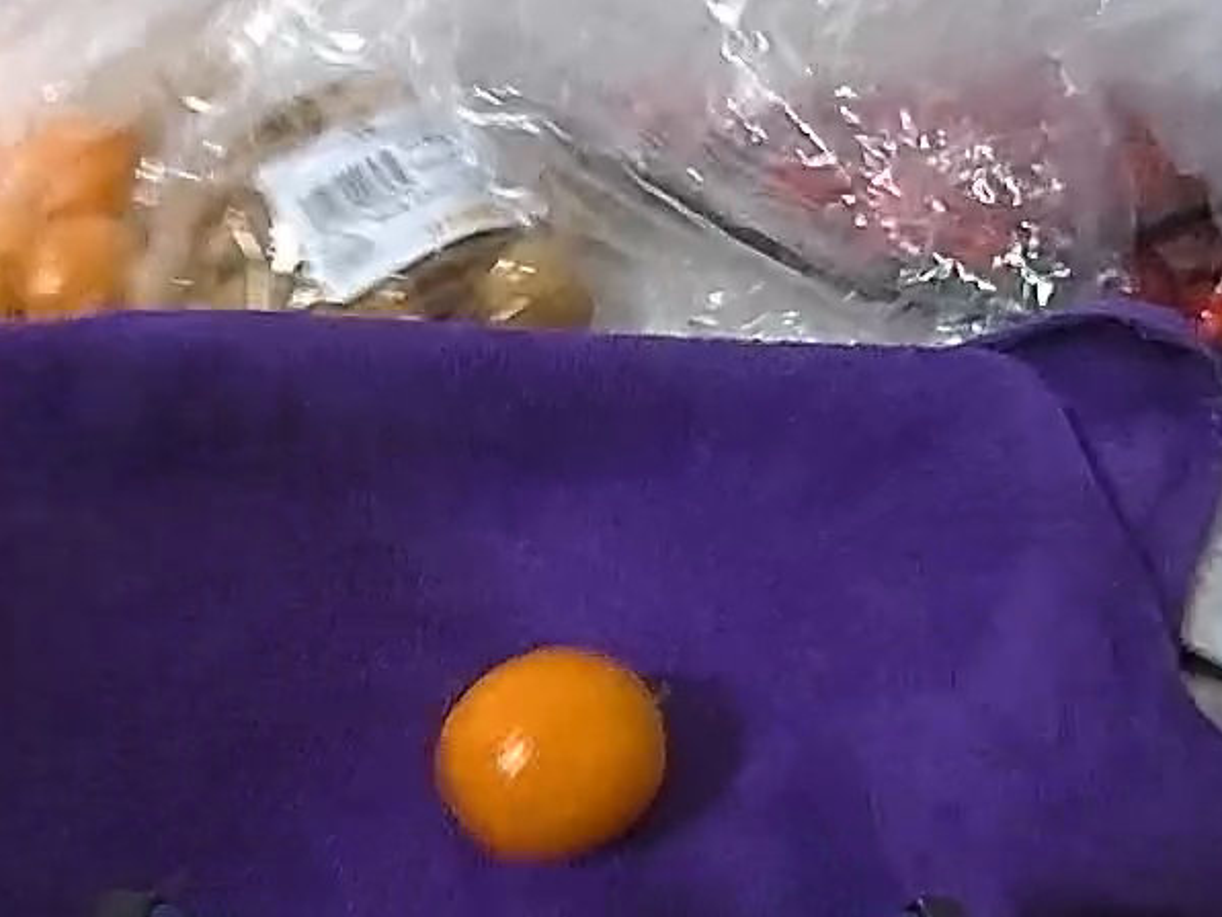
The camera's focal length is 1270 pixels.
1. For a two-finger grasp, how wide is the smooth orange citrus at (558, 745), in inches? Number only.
1.3
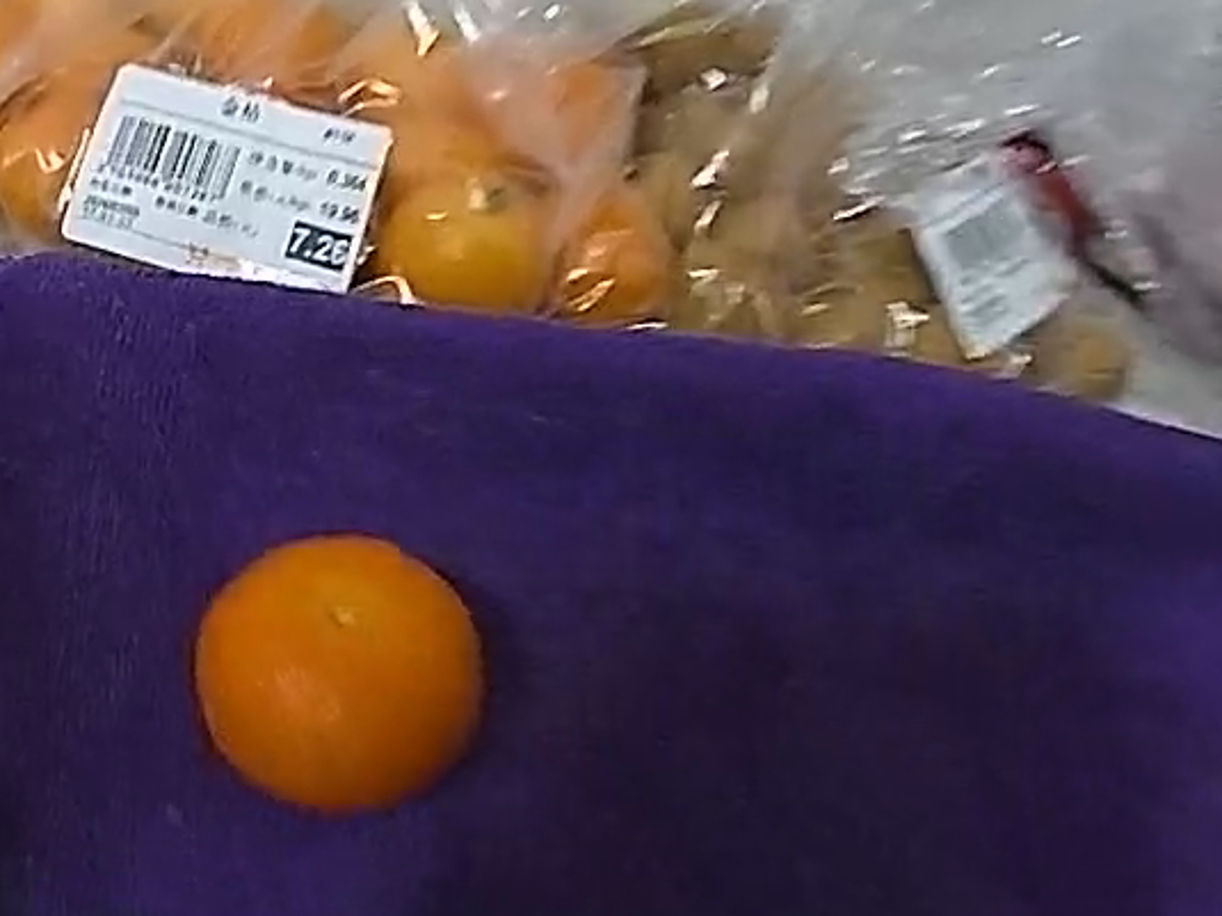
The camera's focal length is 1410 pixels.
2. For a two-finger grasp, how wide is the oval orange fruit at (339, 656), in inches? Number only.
1.6
